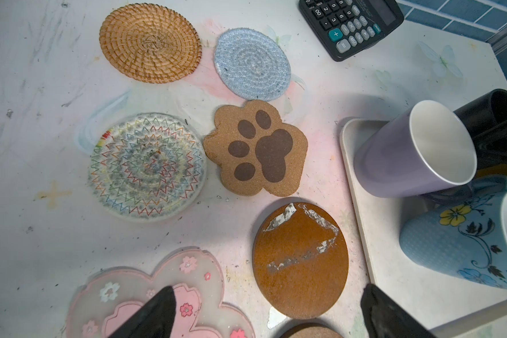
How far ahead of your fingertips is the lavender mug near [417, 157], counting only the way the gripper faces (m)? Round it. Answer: 0.11 m
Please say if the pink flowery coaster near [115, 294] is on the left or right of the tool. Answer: Left
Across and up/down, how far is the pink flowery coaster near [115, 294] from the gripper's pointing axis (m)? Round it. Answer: 0.13 m to the left / 0.06 m down
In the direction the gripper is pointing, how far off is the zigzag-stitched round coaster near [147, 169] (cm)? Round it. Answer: 12 cm
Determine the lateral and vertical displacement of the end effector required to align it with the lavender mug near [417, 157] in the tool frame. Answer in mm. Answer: 144 mm to the right / 24 mm up
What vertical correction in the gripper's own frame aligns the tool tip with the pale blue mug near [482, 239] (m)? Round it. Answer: 0.03 m down
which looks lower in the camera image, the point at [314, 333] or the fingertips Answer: The point at [314, 333]
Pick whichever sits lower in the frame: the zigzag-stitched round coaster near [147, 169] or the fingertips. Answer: The fingertips
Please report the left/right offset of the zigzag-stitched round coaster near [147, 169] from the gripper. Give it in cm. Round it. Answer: 12 cm to the left
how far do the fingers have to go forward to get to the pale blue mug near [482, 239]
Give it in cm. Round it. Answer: 6 cm
